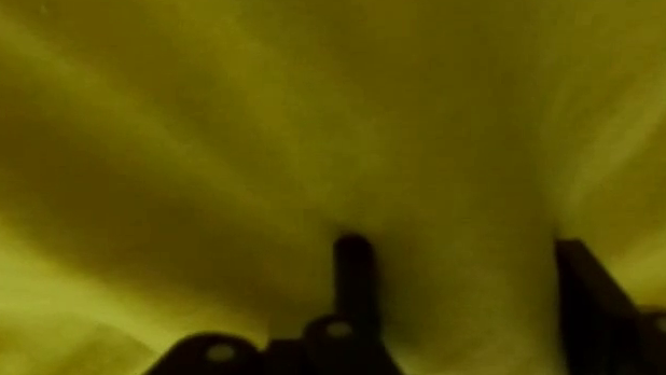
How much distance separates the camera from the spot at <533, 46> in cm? roughly 18.0 cm
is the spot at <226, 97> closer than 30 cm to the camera yep
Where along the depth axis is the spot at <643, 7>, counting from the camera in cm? roughly 18.0 cm
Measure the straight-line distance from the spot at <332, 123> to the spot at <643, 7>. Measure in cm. roughly 7.5 cm
